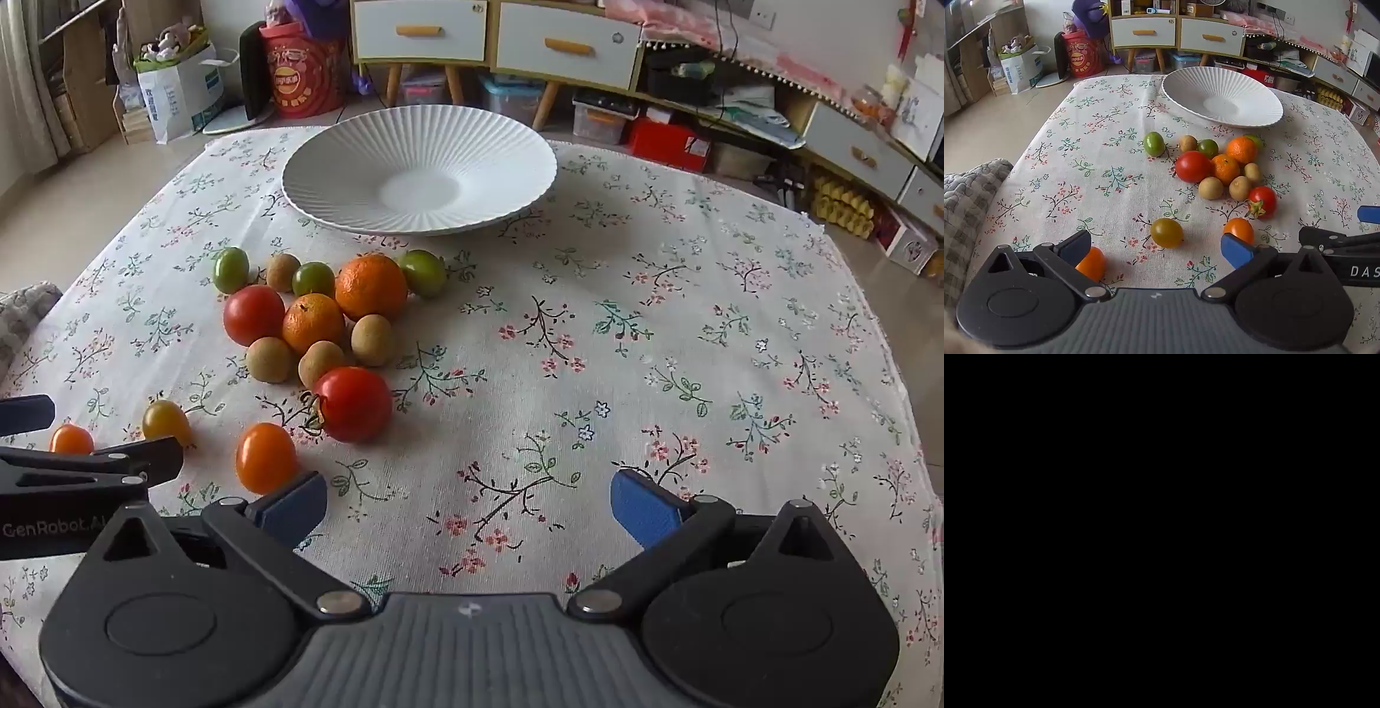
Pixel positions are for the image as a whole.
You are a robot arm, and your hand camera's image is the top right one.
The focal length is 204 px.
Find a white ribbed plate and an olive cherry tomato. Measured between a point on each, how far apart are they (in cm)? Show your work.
White ribbed plate: at (1221, 92), depth ~ 34.3 cm
Olive cherry tomato: at (1167, 232), depth ~ 17.7 cm
Difference in the image plane ~ 24.7 cm
Depth difference = 34.3 - 17.7 = 16.6 cm
Straight-line distance = sqrt(difference in the image plane**2 + depth difference**2) = sqrt(24.7**2 + 16.6**2) = 29.8 cm
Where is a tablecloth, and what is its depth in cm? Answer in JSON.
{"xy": [1058, 152], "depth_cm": 27.3}
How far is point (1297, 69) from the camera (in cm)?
86.7
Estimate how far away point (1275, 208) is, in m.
0.19
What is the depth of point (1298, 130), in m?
0.31
